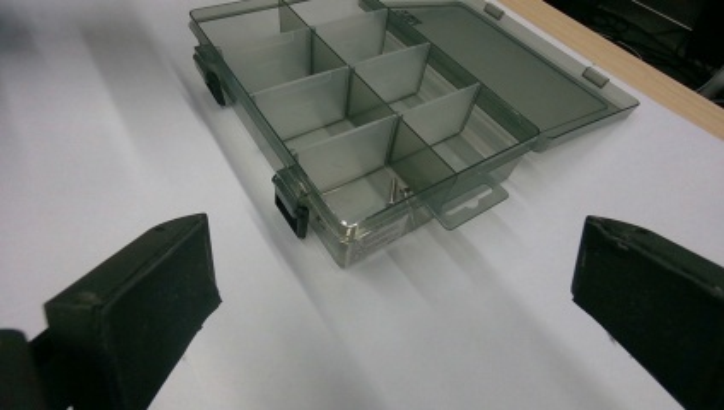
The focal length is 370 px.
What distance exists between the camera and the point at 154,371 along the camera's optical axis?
0.066 metres

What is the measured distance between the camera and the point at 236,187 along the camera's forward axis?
214 mm

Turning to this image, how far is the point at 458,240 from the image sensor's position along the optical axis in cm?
20.7

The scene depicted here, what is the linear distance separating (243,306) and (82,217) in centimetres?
10.1

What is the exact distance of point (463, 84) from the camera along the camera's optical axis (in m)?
0.238

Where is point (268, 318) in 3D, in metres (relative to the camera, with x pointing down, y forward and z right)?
(0.053, 0.172, -0.043)

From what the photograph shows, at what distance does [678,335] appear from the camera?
0.214 feet

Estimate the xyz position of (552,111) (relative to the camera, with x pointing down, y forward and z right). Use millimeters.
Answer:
(-70, 279, 144)

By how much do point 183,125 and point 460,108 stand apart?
177mm

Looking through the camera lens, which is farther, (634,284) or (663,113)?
(663,113)

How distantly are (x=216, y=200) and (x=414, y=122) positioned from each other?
12.0 centimetres

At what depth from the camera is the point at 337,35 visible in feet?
0.856

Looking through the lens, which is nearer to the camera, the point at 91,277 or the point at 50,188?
the point at 91,277

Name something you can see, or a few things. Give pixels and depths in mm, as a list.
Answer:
- pale strip (381, 231): 175 mm

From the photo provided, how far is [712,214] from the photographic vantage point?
23.7 centimetres

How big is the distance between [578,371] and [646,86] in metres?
0.321

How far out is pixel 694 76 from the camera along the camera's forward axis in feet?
5.046

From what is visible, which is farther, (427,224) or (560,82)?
(560,82)
